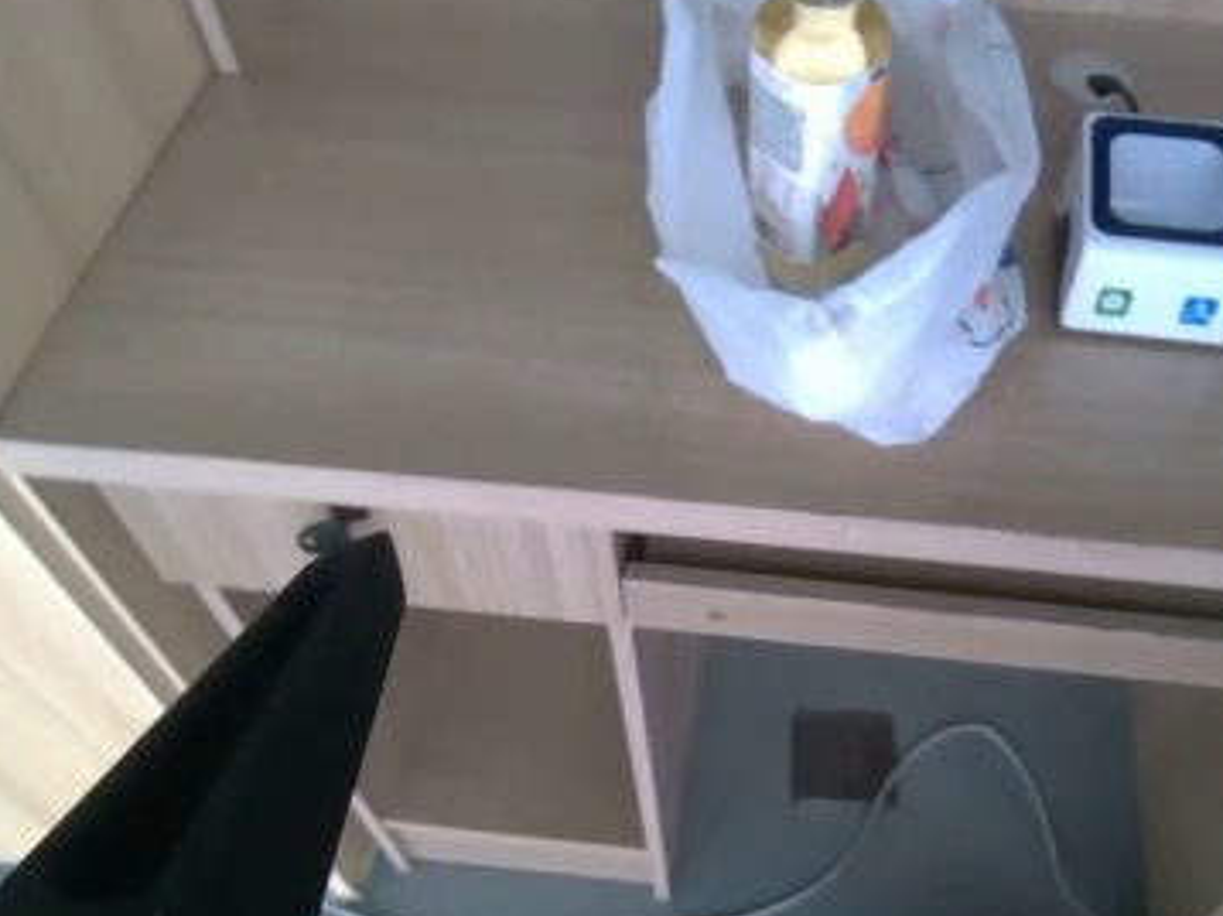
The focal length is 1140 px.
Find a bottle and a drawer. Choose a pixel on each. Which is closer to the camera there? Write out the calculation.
Bottle: pixel (821, 42), depth ≈ 51.3 cm
Drawer: pixel (497, 569), depth ≈ 62.1 cm
Depths: 51.3 < 62.1
Closer to the camera: bottle
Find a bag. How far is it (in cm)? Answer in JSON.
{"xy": [869, 357], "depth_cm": 46.1}
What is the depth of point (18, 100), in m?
0.556
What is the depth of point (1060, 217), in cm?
61.8
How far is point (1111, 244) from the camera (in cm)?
55.6
